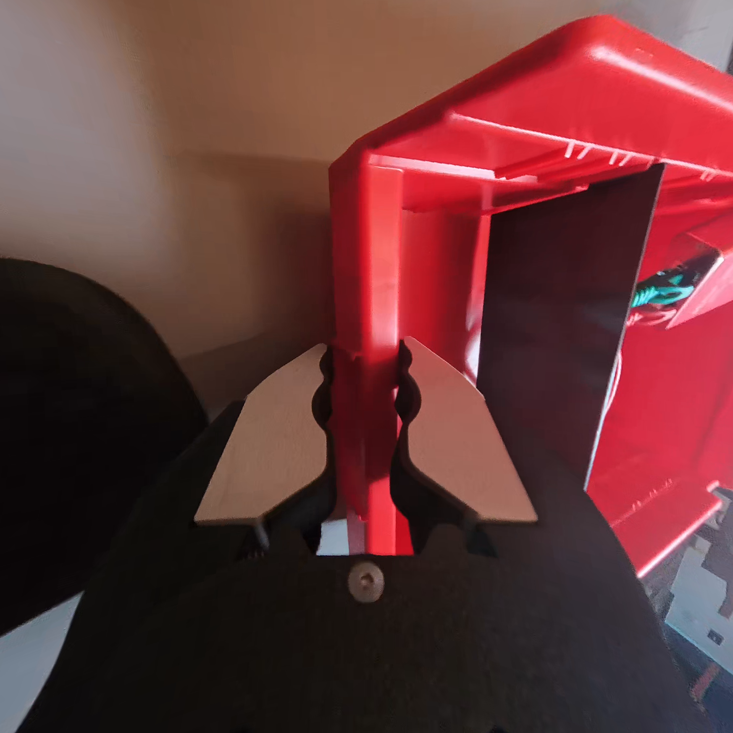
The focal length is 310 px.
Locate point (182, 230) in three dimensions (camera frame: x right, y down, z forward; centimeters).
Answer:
(-7.1, -5.3, 11.9)

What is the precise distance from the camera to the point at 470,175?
0.106 metres

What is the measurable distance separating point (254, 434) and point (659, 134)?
14.4cm

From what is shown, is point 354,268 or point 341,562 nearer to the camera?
point 341,562

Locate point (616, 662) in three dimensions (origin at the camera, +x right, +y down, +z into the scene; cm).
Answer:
(3.4, 4.0, 4.2)

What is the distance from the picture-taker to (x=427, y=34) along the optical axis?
138 millimetres

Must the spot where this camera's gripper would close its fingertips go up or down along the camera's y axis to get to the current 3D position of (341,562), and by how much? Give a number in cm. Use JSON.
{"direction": "down", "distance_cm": 4.1}

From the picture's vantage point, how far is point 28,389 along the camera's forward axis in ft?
0.322

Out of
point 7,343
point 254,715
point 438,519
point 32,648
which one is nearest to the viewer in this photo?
point 254,715

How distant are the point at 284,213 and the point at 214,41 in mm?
57

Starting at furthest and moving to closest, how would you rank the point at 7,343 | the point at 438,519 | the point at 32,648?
the point at 32,648
the point at 7,343
the point at 438,519

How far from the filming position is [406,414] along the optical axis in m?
0.105

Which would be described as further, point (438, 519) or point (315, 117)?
point (315, 117)

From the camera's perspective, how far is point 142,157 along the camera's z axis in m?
0.108

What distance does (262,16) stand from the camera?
0.366 ft

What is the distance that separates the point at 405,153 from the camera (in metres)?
0.090

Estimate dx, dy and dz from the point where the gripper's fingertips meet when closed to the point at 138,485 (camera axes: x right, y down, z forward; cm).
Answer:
(-8.9, 5.5, -2.4)

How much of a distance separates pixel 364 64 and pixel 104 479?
0.197 m

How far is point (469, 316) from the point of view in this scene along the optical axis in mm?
187

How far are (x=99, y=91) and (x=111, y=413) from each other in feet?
0.349

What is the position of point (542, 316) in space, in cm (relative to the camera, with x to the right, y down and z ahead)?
(8.8, -2.5, 15.4)

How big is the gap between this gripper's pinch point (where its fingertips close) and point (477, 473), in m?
0.084

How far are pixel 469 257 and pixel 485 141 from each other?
9.3 centimetres

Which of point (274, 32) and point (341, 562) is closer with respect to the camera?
point (341, 562)

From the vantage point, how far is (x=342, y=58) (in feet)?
0.415

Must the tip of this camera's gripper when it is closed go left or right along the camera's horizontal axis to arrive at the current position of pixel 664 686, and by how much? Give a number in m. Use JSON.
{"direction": "right", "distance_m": 0.042}

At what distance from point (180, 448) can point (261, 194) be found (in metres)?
0.110
